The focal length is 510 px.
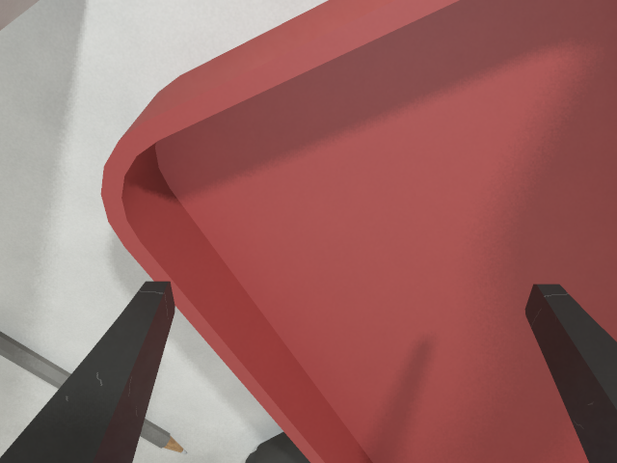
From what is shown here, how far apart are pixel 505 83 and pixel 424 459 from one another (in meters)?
0.186

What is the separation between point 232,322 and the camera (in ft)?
0.561

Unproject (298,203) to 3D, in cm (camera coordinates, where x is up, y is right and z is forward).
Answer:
(0.9, -0.3, 16.3)

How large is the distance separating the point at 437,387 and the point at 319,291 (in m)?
0.072

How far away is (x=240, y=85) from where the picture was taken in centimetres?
11.1

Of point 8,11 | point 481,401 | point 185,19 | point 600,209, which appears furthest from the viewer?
point 481,401

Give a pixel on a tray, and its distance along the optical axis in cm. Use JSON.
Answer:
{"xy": [388, 218], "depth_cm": 16.4}

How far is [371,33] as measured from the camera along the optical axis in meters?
0.103

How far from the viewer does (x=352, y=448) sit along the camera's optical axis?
0.232 meters

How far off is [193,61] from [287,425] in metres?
0.130

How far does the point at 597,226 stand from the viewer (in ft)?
0.526

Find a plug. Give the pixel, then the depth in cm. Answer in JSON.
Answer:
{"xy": [277, 451], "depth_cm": 23.3}

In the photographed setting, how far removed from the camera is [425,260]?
173mm

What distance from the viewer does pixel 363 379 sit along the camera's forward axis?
213mm

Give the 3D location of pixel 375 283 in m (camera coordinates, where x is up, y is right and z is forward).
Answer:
(-0.018, 0.024, 0.181)

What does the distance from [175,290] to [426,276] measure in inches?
3.34

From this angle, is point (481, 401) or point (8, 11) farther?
point (481, 401)

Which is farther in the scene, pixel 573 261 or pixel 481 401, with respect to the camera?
pixel 481 401

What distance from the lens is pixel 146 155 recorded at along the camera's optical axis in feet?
0.475

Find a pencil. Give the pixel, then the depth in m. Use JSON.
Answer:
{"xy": [59, 377], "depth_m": 0.222}
